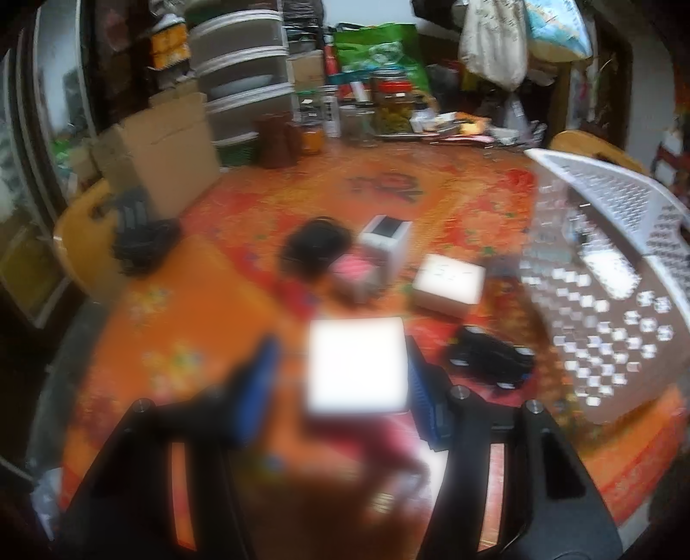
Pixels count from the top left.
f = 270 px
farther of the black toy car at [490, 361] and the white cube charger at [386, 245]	The white cube charger.
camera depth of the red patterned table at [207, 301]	29cm.
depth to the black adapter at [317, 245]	25cm.
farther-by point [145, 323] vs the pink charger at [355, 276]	4cm.
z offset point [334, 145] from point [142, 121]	38cm.
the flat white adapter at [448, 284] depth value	22cm.
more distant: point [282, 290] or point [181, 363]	Point [282, 290].
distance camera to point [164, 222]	36cm.
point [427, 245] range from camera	33cm.
